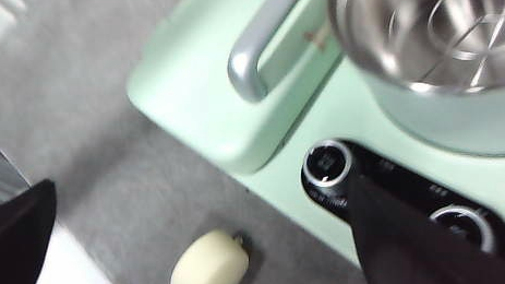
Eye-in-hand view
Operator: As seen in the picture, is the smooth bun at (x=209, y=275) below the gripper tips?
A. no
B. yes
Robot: B.
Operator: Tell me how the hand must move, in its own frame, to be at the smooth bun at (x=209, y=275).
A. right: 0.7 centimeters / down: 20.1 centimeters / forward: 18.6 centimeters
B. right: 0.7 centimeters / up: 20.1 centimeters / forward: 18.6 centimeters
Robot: A.
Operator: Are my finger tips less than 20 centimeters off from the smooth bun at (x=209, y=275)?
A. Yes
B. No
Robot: B.
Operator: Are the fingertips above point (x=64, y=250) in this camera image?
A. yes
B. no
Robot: A.
